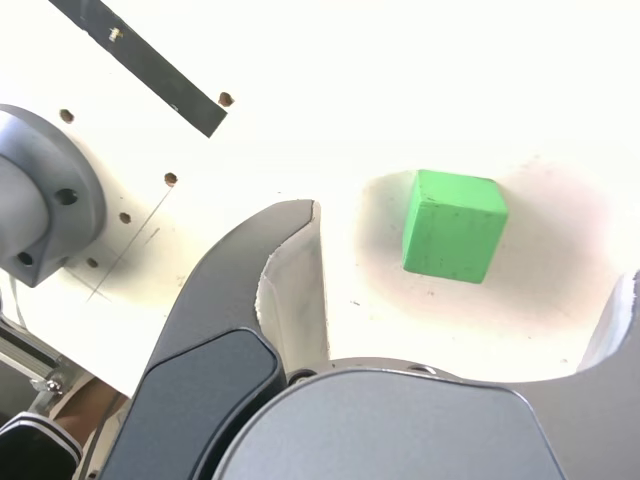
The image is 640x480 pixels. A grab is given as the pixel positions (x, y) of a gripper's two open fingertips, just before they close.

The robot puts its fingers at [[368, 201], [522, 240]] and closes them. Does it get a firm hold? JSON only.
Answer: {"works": true}

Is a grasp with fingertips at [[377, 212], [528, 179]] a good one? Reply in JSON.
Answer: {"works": true}

